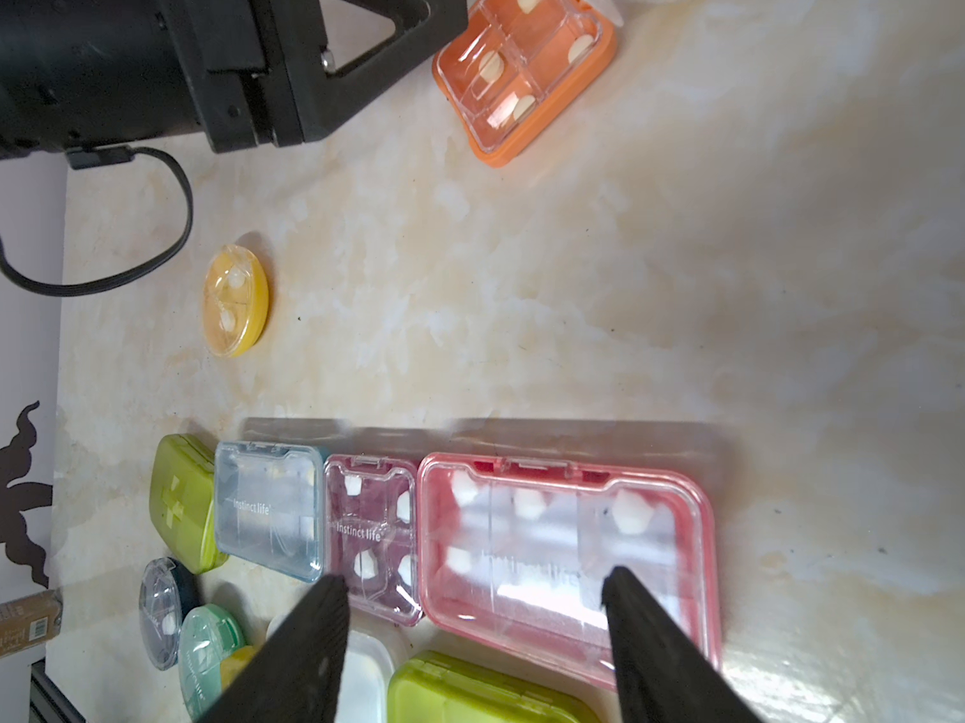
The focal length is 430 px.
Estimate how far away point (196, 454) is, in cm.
32.9
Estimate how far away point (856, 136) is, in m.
0.13
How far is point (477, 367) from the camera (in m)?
0.21
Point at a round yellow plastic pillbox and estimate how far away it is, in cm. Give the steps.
Pixel: (236, 283)
Endpoints: (235, 245), (235, 355)
Apparent span = 355 - 245 = 110 px
True span ≈ 7.4 cm
Depth = focal length * true span / apparent span = 430 * 7.4 / 110 = 28.9 cm
